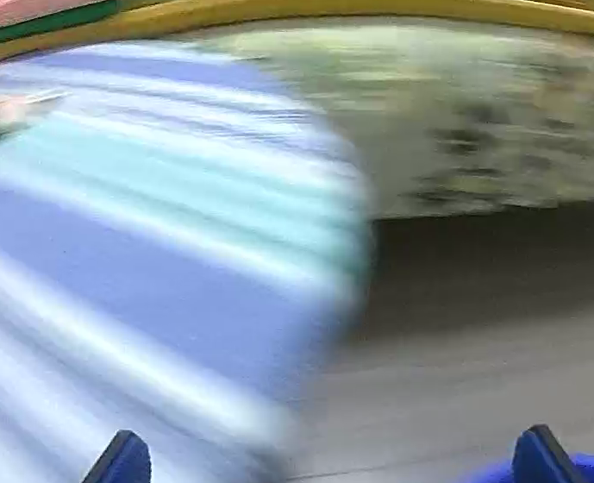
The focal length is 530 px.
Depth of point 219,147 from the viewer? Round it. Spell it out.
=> thirty centimetres
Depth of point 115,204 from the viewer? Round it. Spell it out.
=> twenty-six centimetres
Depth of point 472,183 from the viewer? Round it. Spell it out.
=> sixty-seven centimetres
